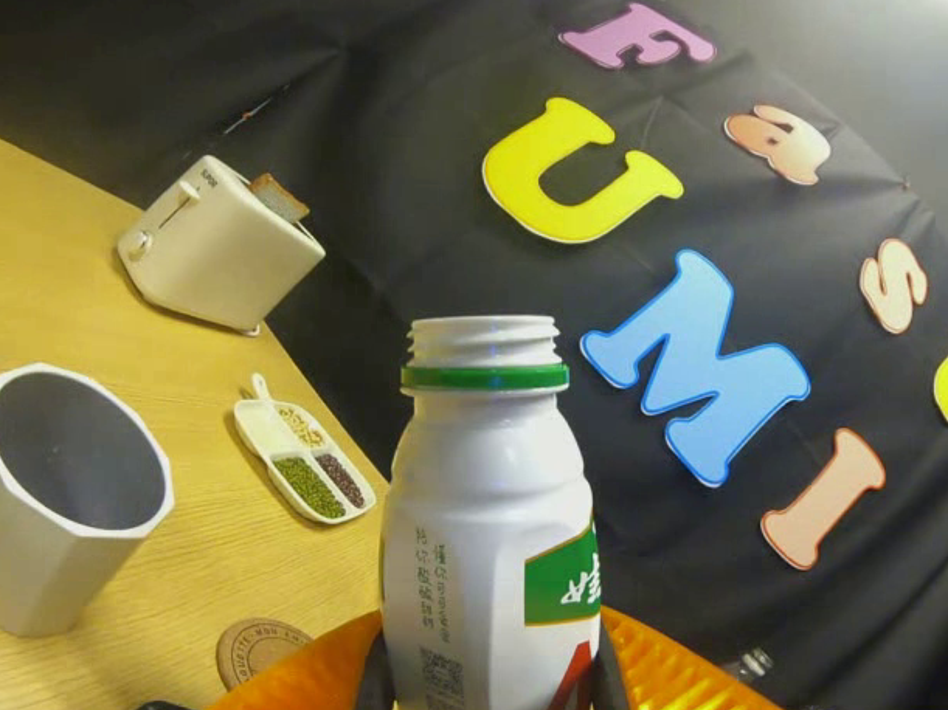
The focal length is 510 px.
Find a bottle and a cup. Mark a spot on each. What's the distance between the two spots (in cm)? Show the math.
Bottle: pixel (484, 544), depth ≈ 9.4 cm
Cup: pixel (72, 537), depth ≈ 10.3 cm
Offset in the image plane ≈ 12.0 cm
Depth offset = 10.3 - 9.4 = 0.9 cm
Distance = √(offset in the image plane² + depth offset²) = √(12.0² + 0.9²) = 12.0 cm
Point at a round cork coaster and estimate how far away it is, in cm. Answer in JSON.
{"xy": [258, 641], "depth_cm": 24.5}
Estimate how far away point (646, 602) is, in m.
0.75
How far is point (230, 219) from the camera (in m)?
0.41
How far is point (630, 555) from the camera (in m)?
0.75
